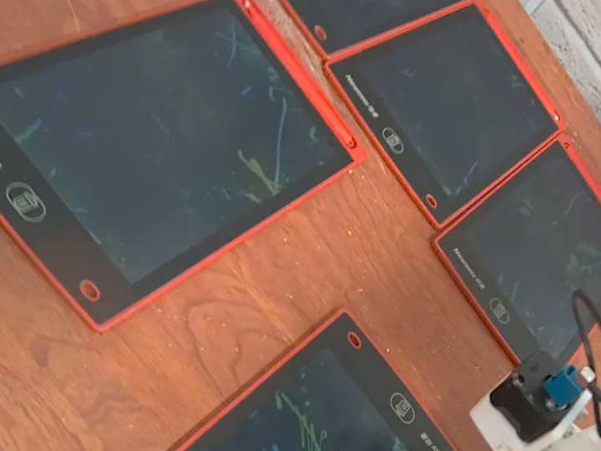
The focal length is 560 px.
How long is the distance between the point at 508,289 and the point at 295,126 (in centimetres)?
19.4

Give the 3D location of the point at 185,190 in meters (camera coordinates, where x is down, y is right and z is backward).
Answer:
(-0.016, -0.064, -0.361)

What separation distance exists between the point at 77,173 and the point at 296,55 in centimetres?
17.6

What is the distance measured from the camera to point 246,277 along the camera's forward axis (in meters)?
0.350

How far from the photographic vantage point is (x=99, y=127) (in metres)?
0.361

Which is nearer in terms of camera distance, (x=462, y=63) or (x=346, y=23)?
(x=346, y=23)

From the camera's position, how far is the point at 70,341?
0.303m

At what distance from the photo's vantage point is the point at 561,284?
44.2 cm

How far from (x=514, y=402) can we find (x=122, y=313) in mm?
208

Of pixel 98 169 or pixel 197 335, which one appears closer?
pixel 197 335

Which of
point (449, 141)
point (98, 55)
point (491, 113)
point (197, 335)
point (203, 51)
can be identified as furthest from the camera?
point (491, 113)

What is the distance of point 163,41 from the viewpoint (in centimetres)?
40.2

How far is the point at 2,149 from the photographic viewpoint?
0.334 meters

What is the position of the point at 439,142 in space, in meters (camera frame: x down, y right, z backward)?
(-0.061, 0.115, -0.458)

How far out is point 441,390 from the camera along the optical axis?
0.362 m

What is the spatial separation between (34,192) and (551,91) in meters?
0.452

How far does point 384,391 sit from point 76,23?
27.6 centimetres

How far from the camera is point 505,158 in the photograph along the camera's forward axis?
480mm

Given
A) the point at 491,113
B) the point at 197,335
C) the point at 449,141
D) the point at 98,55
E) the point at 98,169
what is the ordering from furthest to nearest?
the point at 491,113 > the point at 449,141 > the point at 98,55 > the point at 98,169 > the point at 197,335

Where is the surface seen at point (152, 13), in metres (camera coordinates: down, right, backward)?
(-0.121, -0.087, -0.410)

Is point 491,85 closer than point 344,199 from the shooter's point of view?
No

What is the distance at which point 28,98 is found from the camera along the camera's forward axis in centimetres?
35.4

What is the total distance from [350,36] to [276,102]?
0.099 metres
